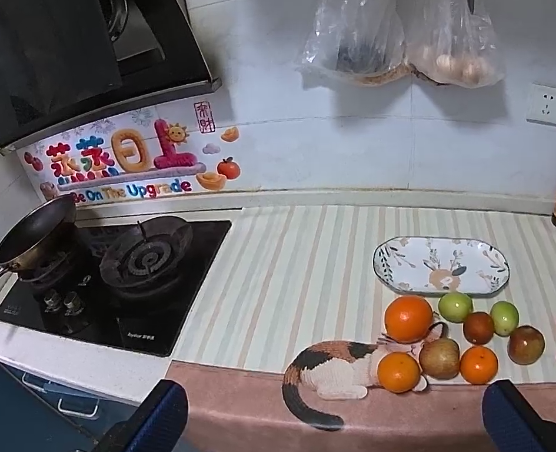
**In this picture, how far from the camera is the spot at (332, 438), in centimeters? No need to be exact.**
It's 48 centimeters away.

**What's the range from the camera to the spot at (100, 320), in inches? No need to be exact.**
Roughly 29 inches.

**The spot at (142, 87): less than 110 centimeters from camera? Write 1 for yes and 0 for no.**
1

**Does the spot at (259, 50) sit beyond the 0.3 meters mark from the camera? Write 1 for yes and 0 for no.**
1

